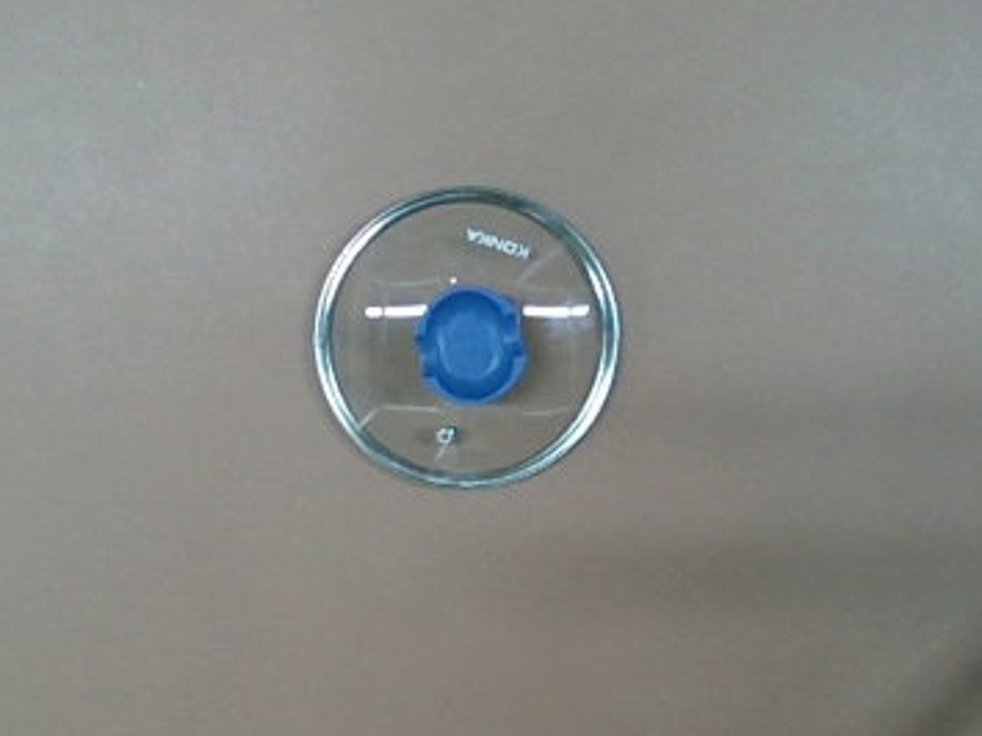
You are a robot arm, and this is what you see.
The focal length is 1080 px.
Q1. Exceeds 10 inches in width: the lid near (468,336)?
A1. No

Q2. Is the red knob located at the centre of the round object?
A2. The knob at the centre is blue, not red.

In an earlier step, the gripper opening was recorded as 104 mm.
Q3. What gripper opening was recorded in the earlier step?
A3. The recorded gripper opening was 104 mm.

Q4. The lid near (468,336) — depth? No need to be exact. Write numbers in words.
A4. Twenty-two inches

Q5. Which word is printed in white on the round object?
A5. The word "KONKA" is printed on it.

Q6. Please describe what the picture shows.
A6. The picture shows a round, transparent lid with a metallic rim and a blue central knob, resting on a plain brownish-grey surface.

